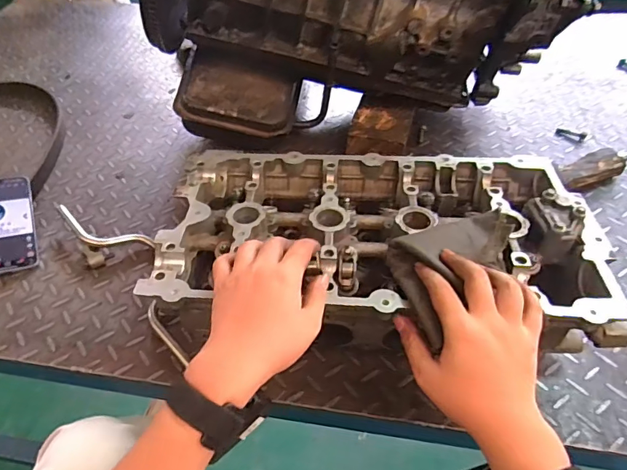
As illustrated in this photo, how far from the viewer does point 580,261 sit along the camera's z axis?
1.534 feet

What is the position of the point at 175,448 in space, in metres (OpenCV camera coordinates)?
(-0.096, 0.149, 0.311)

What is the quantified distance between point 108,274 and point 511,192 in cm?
52.4

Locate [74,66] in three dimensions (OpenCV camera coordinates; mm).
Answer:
(-528, -373, 971)

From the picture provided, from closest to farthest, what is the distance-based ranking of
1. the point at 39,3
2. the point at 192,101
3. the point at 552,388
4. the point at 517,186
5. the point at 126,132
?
1. the point at 552,388
2. the point at 517,186
3. the point at 192,101
4. the point at 126,132
5. the point at 39,3

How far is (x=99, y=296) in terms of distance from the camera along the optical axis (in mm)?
571

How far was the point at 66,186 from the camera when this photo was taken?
705mm

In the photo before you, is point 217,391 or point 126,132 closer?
point 217,391

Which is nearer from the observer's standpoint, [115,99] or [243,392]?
[243,392]

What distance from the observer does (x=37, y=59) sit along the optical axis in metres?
0.975

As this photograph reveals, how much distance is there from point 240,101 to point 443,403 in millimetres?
558

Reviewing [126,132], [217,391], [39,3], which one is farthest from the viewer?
[39,3]

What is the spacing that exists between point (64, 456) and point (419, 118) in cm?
73.7

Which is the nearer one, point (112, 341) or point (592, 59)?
point (112, 341)

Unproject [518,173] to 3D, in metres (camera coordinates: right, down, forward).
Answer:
(0.242, -0.073, 0.566)

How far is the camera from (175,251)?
467 millimetres

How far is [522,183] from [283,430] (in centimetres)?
79.8

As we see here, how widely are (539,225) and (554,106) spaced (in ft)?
1.524

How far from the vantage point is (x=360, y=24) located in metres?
0.686

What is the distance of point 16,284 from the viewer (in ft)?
1.880

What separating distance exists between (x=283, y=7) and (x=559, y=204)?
459 millimetres

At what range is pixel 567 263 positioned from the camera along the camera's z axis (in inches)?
19.00

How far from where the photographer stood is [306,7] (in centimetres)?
66.6
